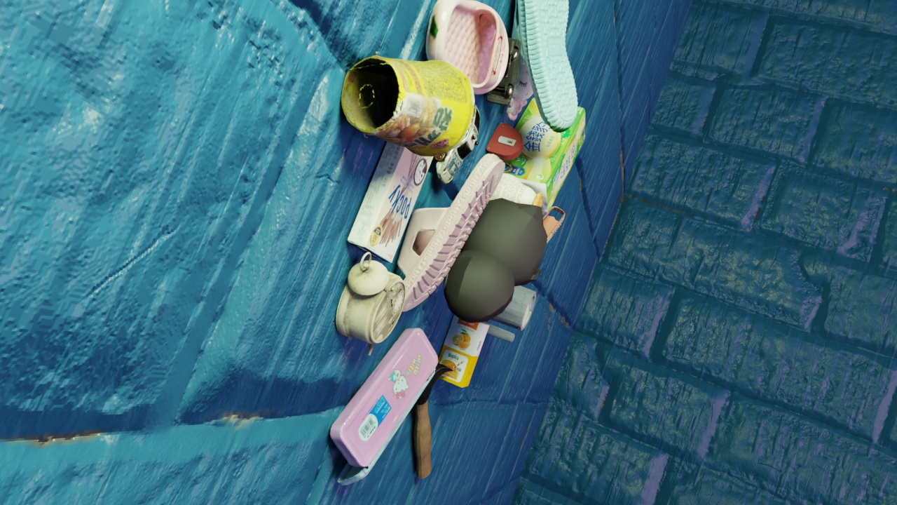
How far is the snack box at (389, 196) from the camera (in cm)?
73.2
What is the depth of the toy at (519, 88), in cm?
99.8
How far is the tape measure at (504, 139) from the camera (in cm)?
101.4
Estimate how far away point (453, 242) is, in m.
0.815
